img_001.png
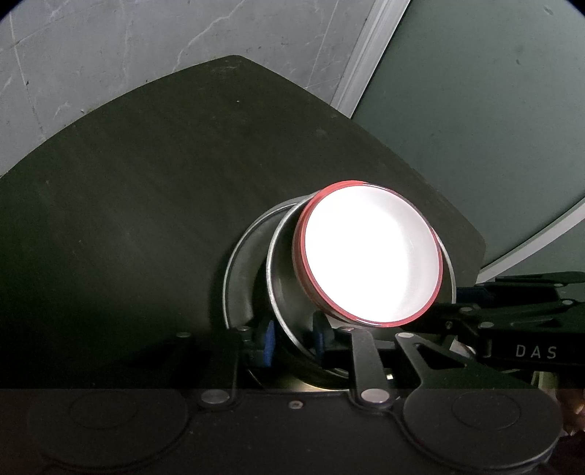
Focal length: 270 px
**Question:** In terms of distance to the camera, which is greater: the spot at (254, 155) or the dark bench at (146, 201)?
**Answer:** spot at (254, 155)

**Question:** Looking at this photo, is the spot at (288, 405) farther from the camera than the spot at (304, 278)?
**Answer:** no

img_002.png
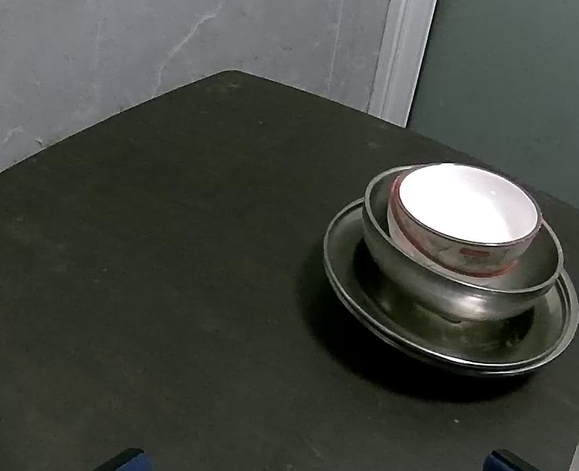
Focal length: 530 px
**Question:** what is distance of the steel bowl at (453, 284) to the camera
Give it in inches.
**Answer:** 9.6

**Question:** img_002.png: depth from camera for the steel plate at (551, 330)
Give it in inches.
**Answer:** 10.4

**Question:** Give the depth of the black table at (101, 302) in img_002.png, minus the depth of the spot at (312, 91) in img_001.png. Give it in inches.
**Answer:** -15.0

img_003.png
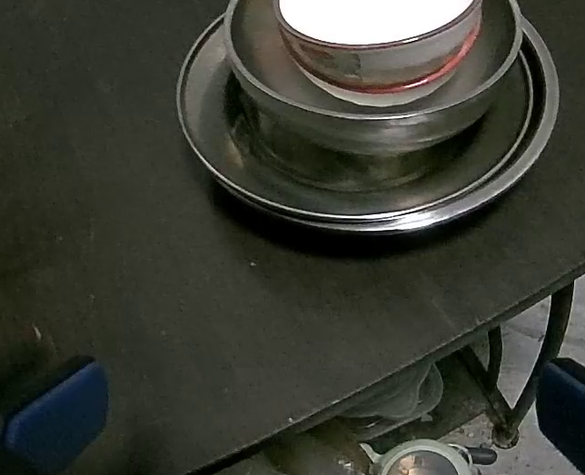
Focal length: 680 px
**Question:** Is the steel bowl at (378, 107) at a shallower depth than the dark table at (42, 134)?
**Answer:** yes

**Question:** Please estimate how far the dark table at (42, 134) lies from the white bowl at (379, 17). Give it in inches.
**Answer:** 7.5

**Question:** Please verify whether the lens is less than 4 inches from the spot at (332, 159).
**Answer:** no

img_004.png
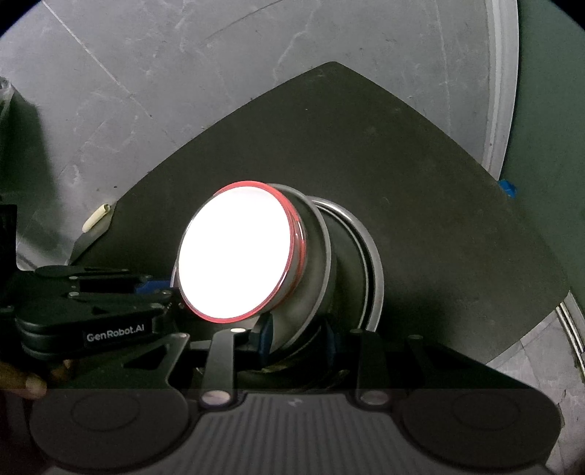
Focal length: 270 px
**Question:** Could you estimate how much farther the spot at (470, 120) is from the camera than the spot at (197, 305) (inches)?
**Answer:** 18.3

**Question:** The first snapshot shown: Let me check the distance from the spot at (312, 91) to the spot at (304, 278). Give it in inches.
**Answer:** 27.6

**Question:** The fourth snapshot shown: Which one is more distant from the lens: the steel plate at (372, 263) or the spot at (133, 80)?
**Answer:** spot at (133, 80)

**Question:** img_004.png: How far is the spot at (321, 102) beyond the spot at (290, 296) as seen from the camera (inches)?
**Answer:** 7.5

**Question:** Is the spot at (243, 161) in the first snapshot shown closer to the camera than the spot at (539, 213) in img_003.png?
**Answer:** yes

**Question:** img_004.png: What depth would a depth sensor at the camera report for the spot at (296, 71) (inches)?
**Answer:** 15.5

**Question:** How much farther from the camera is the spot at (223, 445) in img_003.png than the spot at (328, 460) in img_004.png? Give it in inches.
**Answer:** 8.2

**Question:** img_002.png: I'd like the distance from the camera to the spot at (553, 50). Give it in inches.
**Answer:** 32.3

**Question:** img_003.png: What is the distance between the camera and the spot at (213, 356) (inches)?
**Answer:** 10.4

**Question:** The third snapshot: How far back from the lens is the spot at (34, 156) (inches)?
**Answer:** 13.1

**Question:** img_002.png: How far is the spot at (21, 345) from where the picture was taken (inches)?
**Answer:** 9.8

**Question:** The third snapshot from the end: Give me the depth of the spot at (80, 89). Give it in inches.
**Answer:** 17.4

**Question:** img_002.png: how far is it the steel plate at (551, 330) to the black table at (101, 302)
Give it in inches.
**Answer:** 9.9

